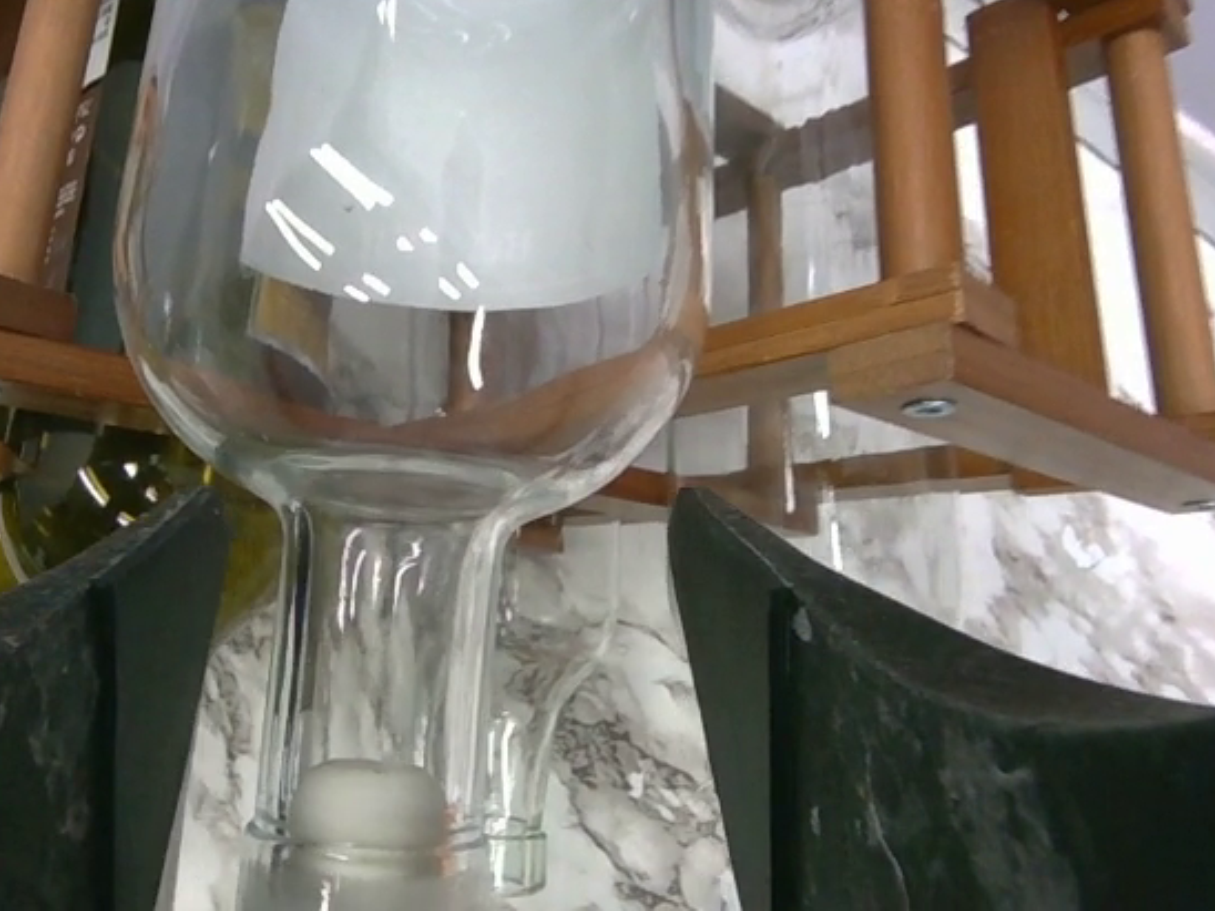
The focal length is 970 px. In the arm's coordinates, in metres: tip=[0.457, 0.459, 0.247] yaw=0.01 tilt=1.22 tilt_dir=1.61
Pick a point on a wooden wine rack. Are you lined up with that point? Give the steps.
Wooden wine rack: at (941, 340)
Going straight down, the gripper lands at: (452, 507)
Error right in the image ≈ 0.071 m
Error up in the image ≈ 0.019 m
Image right, in the arm's axes = (cos(yaw), sin(yaw)) = (cos(0.01), sin(0.01)) = (1.000, 0.010)
Image up, in the arm's axes = (-sin(yaw), cos(yaw)) = (-0.010, 1.000)
Move = error right * image right + error up * image up = 0.071 * (1.000, 0.010) + 0.019 * (-0.010, 1.000) = (0.071, 0.020) m
New position = tip + move = (0.457, 0.459) + (0.071, 0.020) = (0.528, 0.479) m
Distance to move = sqrt(0.071^2 + 0.020^2) = 0.074 m
Lined up (within 0.02 m)? 0.074 >= 0.02, so no
